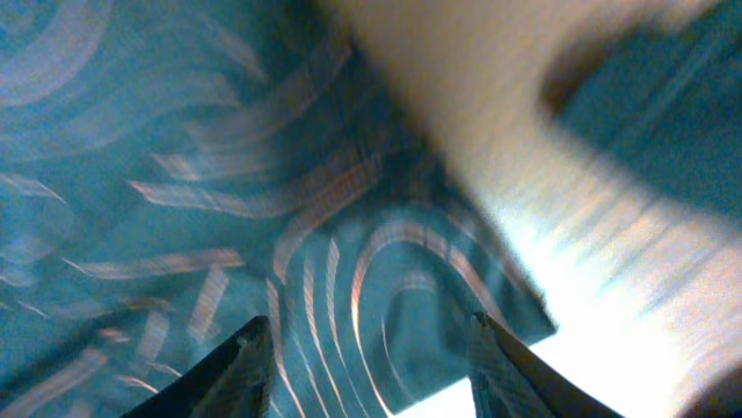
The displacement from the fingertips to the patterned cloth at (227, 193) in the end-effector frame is 5.2 centimetres to the left, 1.8 centimetres up and 5.6 centimetres forward.
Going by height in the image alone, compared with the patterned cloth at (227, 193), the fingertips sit lower.
